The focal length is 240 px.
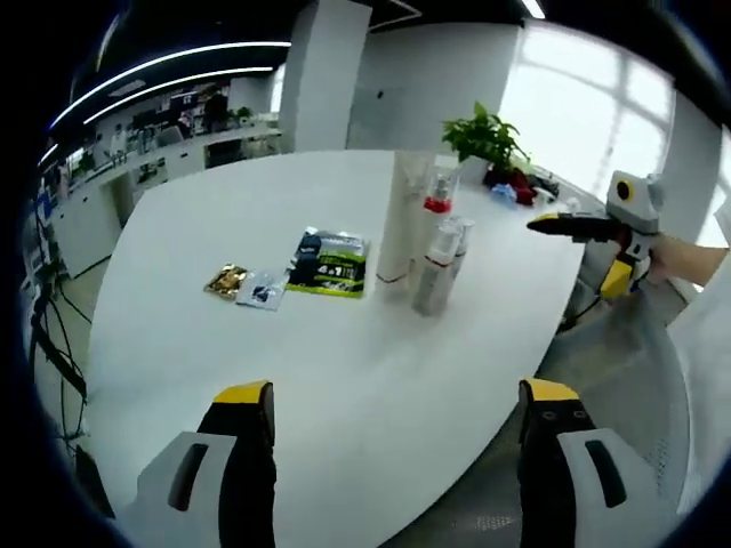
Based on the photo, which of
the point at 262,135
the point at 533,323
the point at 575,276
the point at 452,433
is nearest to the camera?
the point at 452,433

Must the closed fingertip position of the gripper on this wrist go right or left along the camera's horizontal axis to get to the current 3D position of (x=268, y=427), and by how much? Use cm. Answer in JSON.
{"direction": "left", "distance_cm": 4.7}

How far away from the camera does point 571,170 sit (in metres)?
1.535

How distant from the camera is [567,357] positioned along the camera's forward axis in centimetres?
26.1

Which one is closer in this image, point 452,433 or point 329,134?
point 452,433

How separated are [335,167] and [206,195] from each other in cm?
47.3

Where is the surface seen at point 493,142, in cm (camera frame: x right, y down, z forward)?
(46.0, -60.8, 85.4)

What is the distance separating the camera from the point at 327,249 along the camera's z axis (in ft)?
1.258

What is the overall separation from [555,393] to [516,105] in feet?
8.457

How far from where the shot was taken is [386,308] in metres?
0.309

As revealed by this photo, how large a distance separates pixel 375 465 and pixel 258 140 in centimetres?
407.8

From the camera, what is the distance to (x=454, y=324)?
30.6 cm

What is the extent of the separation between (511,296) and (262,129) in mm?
2883

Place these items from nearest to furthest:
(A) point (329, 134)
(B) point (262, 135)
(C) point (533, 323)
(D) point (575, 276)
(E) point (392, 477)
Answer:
1. (E) point (392, 477)
2. (C) point (533, 323)
3. (D) point (575, 276)
4. (B) point (262, 135)
5. (A) point (329, 134)

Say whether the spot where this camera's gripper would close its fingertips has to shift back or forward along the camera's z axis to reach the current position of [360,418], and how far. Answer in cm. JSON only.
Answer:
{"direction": "forward", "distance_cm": 7.0}

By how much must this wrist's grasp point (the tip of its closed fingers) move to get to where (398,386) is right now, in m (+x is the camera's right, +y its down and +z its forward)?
(0.012, 0.055, 0.103)

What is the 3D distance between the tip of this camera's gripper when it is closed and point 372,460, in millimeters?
110

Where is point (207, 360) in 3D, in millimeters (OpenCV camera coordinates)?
(-196, 85, 197)

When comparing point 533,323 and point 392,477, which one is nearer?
point 392,477

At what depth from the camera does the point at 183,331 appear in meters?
0.211

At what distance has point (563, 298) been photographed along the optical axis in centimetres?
39.9

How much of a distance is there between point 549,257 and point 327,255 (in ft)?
1.821

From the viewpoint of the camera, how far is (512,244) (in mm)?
541

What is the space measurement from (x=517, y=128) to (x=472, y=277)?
2249 millimetres

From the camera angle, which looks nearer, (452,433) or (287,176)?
(452,433)

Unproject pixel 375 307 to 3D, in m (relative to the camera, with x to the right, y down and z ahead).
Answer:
(-0.017, 0.033, 0.307)

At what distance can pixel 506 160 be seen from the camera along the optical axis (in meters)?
0.893
